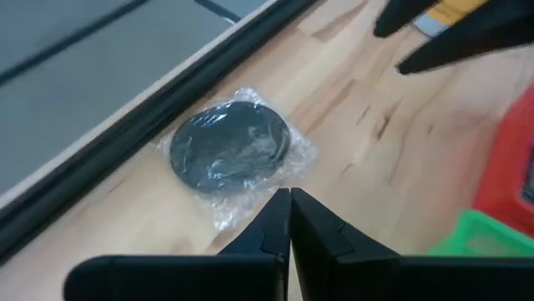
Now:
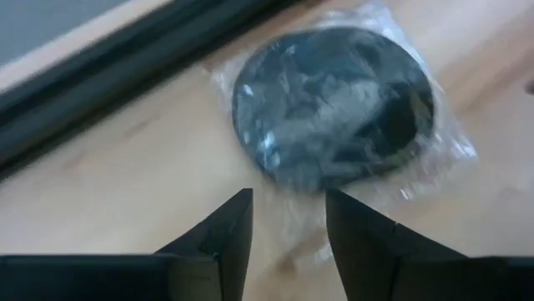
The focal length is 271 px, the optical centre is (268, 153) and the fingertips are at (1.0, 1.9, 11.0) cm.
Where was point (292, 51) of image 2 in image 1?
[200, 121]
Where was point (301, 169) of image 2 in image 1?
[231, 181]
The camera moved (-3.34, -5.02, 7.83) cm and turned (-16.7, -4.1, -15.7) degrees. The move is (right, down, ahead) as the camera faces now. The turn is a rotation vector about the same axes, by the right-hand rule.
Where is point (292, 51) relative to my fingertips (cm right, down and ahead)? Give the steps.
In image 1: (200, 121)
Lens distortion: small
Without the rotation = (200, 121) rotated by (16.7, 4.1, 15.7) degrees = (238, 21)
Shift in x = 238 − 292 = -54 px
Pixels from centre = 238 − 268 = -30 px
Depth = (focal length × move right − pixels from centre × move ahead) / shift = (271 × (-3.34) − (-30) × 7.83) / (-54) = (-905.14 − (-234.9)) / (-54) = -670.24 / (-54) = 12.4 cm
Right of the camera = (x − centre x) × depth / focal length = (292 − 268) × 12.4 / 271 = 1.1 cm
Down from the camera = (y − centre y) × depth / focal length = (51 − 153) × 12.4 / 271 = -4.7 cm
From the fingertips = (right, down, depth) − fingertips = (1.1, -4.7, 12.4) − (1.0, 1.9, 11.0) = (0.1, -6.6, 1.4) cm
Would closing now pinch that exact spot? no
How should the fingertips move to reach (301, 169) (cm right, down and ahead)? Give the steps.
In image 1: (231, 181)
Lens distortion: small
Without the rotation = (231, 181) rotated by (16.7, 4.1, 15.7) degrees = (255, 94)
Shift in y = 94 − 169 = -75 px
Pixels from centre = 94 − 153 = -59 px
Depth = (focal length × move down − pixels from centre × move ahead) / shift = (271 × (-5.02) − (-59) × 7.83) / (-75) = (-1360.42 − (-461.97)) / (-75) = -898.45 / (-75) = 12.0 cm
Right of the camera = (x − centre x) × depth / focal length = (301 − 268) × 12.0 / 271 = 1.5 cm
Down from the camera = (y − centre y) × depth / focal length = (169 − 153) × 12.0 / 271 = 0.7 cm
From the fingertips = (right, down, depth) − fingertips = (1.5, 0.7, 12.0) − (1.0, 1.9, 11.0) = (0.5, -1.2, 1.0) cm
Would closing now pinch that exact spot? maybe
